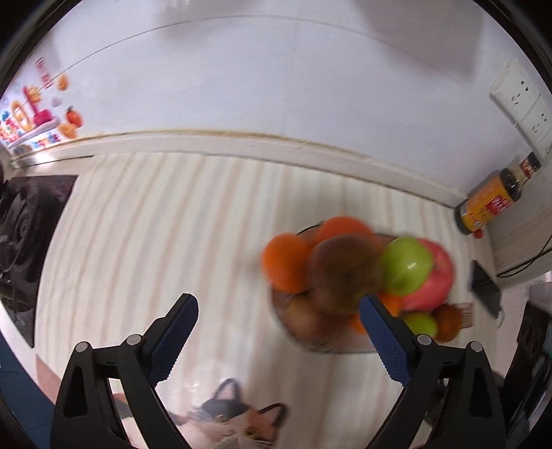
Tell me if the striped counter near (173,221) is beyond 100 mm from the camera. Yes.
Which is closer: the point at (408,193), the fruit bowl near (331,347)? That's the fruit bowl near (331,347).
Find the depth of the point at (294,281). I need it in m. I'd say 0.189 m.
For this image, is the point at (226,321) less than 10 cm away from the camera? No.
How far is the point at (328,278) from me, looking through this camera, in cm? That's 14.3 cm.
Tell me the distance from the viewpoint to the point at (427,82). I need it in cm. Approximately 15.5 cm.
